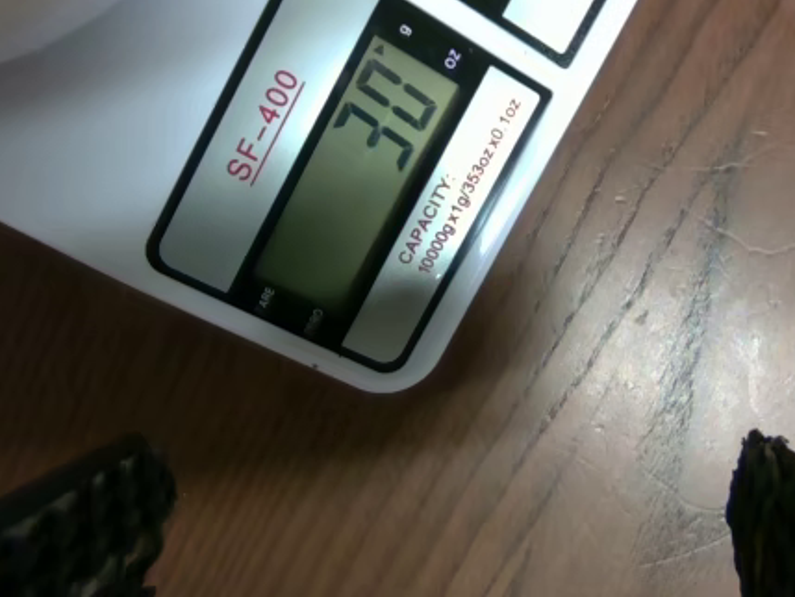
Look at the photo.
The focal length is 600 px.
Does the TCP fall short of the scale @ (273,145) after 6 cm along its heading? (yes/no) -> No.
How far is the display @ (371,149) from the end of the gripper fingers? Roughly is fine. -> ~6 cm.
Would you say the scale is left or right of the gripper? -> Left.
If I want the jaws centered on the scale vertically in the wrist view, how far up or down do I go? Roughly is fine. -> 4 cm up.
